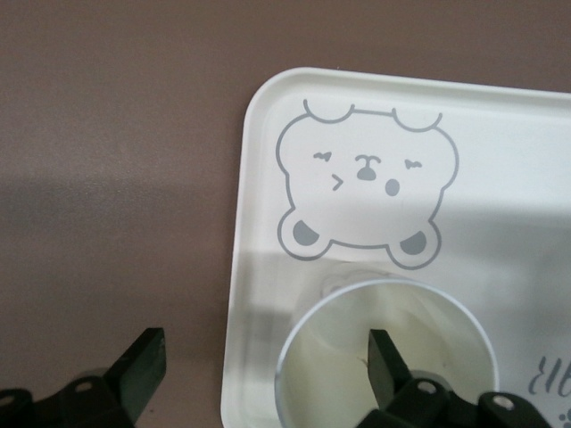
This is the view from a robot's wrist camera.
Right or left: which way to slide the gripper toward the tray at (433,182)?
Right.

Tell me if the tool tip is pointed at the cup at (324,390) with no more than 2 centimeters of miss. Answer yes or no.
No.

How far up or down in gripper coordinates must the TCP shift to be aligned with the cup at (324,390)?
30 millimeters down.

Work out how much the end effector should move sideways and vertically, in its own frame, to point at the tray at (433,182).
93 millimeters right, 79 millimeters up.

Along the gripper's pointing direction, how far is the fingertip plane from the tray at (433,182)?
Approx. 40 millimeters.

